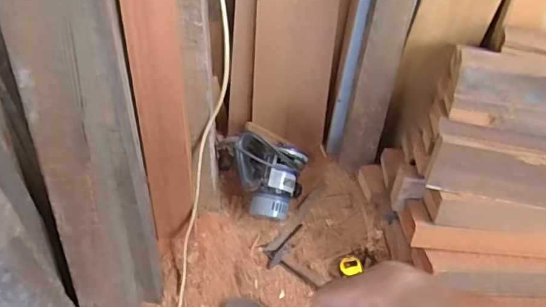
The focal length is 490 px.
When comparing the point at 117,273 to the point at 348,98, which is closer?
the point at 117,273

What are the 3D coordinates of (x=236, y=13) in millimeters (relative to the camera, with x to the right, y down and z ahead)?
(-99, -382, 1352)

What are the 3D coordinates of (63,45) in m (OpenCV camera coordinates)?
(-0.353, -0.180, 0.831)

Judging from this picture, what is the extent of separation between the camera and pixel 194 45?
109.1 centimetres

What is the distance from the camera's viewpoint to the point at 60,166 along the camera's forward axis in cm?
93.5

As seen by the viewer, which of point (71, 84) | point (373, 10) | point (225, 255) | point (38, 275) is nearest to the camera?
point (71, 84)

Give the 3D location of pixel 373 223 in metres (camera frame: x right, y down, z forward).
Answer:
(0.285, 0.199, 1.375)

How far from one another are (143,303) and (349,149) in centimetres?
71.2

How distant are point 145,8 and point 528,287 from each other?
108.4 cm

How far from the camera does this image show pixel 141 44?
1045 mm

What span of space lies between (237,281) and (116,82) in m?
0.60

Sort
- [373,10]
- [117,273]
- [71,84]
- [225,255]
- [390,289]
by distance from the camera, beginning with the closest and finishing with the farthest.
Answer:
1. [390,289]
2. [71,84]
3. [117,273]
4. [373,10]
5. [225,255]

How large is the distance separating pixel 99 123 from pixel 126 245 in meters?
0.31

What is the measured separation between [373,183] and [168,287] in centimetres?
60.9

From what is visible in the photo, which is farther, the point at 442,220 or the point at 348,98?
the point at 348,98

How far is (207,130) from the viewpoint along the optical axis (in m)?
1.22

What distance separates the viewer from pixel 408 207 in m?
1.23

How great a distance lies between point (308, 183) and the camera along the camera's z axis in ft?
4.86

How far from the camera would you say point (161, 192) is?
4.122 ft

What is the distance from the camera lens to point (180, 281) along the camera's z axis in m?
1.26

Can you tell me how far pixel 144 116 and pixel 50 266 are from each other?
384mm

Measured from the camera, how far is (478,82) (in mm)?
1028

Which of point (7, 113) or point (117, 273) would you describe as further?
point (117, 273)
